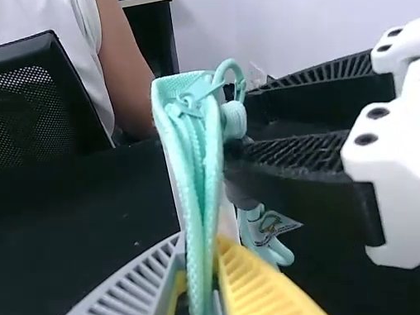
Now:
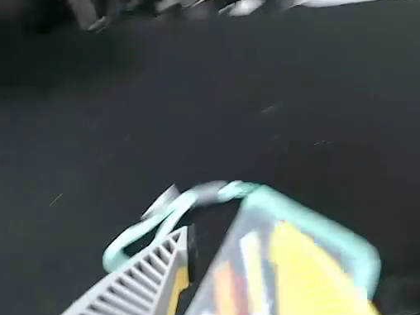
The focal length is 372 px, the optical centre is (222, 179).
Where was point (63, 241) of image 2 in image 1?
out of view
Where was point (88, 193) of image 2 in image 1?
hidden
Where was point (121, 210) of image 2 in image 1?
hidden
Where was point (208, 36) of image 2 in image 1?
hidden
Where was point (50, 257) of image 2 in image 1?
out of view
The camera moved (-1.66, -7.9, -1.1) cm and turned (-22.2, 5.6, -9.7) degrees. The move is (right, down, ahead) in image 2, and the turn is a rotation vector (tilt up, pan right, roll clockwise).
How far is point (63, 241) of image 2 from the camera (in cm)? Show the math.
Match in image 1: out of view, so can't triangulate
Depth by eye ≈ 36.2 cm
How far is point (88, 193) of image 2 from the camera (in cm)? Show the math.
Match in image 1: hidden, so can't triangulate
Depth by eye ≈ 39.0 cm
